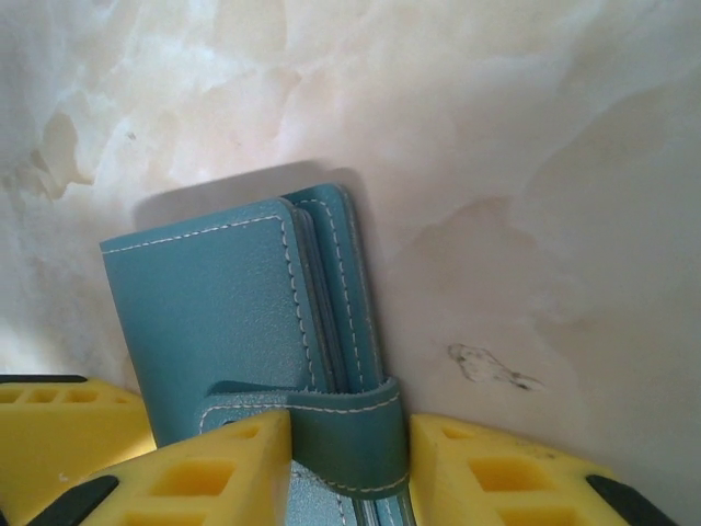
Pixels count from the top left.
- closer: the spot at pixel (449, 416) or the spot at pixel (680, 446): the spot at pixel (680, 446)
- viewer distance to the spot at pixel (552, 372): 2.9 inches
- the spot at pixel (597, 78) z distance from camera: 2.4 inches
- the spot at pixel (661, 241) depth from viewpoint: 2.4 inches
- the spot at pixel (399, 376) depth value: 3.6 inches
- the spot at pixel (435, 321) depth value: 3.3 inches
